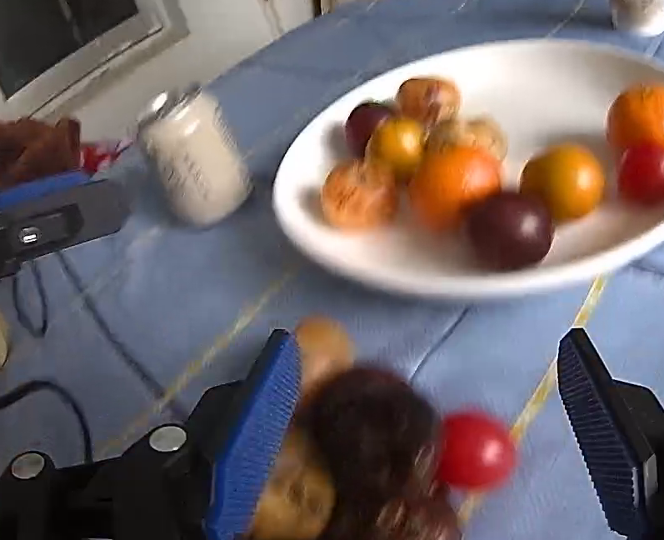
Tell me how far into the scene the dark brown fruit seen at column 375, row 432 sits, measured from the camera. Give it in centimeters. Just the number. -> 15.4
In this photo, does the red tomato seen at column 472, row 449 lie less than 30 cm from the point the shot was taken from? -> yep
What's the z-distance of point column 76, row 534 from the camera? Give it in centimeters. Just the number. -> 7.1
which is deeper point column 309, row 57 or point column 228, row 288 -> point column 309, row 57
